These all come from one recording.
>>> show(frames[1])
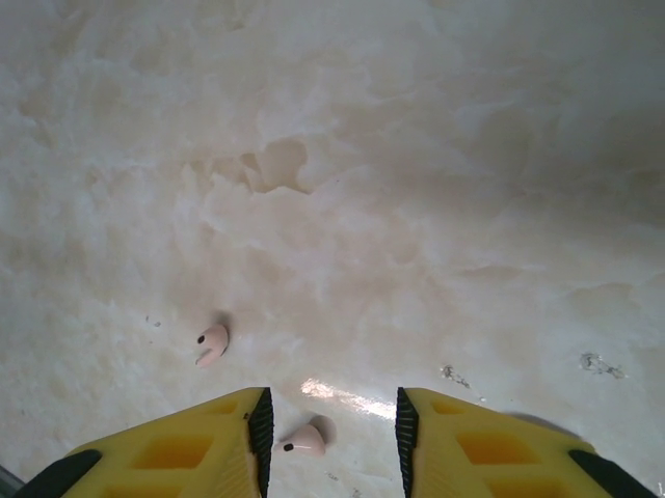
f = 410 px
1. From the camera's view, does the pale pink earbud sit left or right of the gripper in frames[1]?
left
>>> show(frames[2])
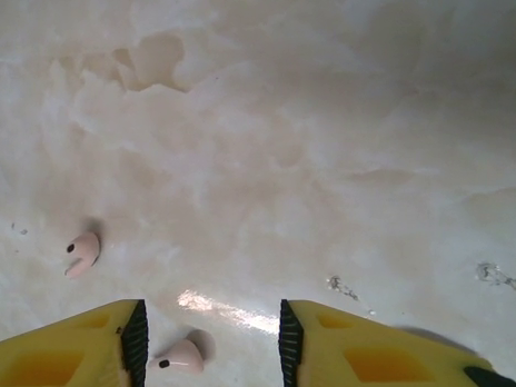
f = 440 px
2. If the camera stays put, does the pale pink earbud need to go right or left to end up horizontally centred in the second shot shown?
right
